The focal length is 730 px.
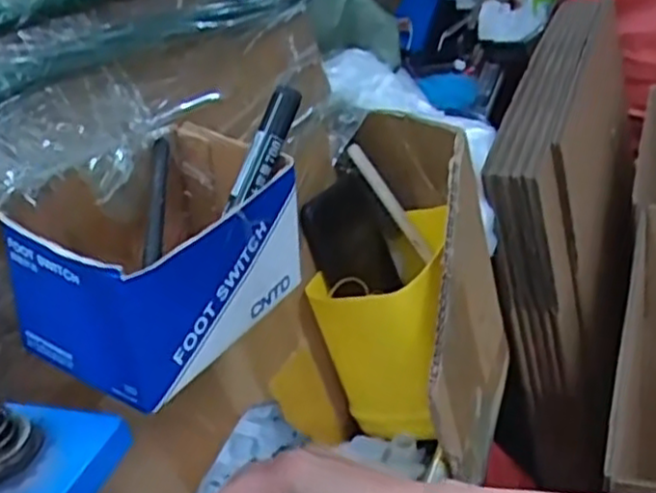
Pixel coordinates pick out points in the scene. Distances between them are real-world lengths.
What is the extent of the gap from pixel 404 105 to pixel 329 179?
489 millimetres

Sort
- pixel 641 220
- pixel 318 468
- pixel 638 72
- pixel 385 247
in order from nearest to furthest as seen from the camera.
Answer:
pixel 318 468 → pixel 385 247 → pixel 641 220 → pixel 638 72

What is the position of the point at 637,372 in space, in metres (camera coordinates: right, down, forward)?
(0.526, 0.215, 1.219)

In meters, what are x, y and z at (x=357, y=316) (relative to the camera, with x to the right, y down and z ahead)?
(0.021, 0.049, 0.507)

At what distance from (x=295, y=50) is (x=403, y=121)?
109mm

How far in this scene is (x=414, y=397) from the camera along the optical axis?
1.684 feet

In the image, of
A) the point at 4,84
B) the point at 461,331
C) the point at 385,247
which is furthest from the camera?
the point at 385,247

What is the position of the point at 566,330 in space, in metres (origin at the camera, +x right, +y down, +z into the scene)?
(0.308, 0.108, 0.927)

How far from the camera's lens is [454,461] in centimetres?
48.9

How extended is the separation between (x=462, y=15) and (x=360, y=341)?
0.836 m

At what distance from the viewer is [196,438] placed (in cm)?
44.7

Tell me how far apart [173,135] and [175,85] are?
4.1 centimetres

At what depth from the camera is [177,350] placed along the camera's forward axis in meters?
0.318

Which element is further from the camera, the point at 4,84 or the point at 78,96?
the point at 78,96

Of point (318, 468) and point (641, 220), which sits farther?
point (641, 220)

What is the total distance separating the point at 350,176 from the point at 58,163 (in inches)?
11.19

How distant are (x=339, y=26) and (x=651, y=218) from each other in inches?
21.29

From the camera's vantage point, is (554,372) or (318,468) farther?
(554,372)

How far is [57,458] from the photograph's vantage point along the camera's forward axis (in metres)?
0.277

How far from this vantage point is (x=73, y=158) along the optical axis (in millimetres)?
356

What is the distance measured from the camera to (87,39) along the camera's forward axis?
1.225 feet

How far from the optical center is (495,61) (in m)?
1.332

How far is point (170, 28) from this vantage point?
42.0 cm
